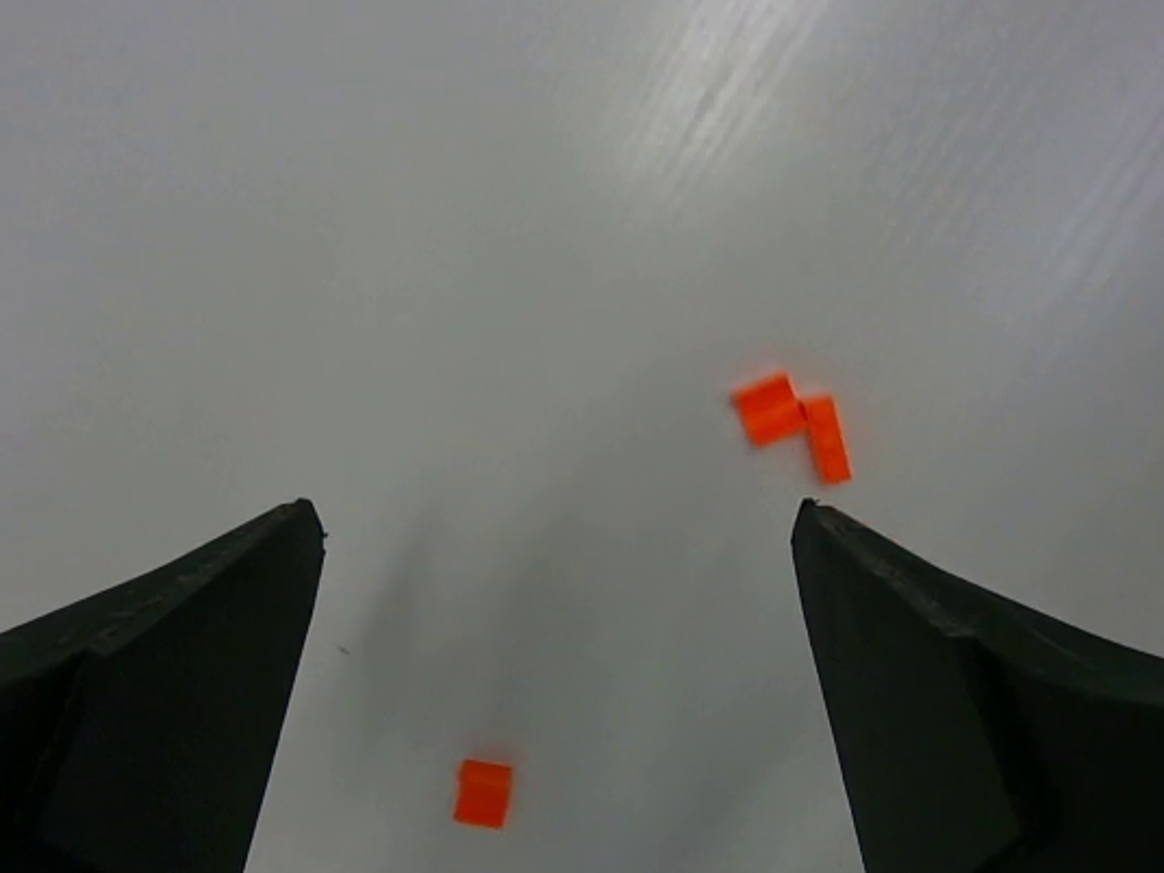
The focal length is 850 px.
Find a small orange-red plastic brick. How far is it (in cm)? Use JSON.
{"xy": [485, 785], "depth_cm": 26.4}
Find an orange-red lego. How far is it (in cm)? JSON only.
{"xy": [769, 407], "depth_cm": 23.6}
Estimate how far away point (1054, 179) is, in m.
0.222
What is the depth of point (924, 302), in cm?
23.0
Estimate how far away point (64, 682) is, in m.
0.077
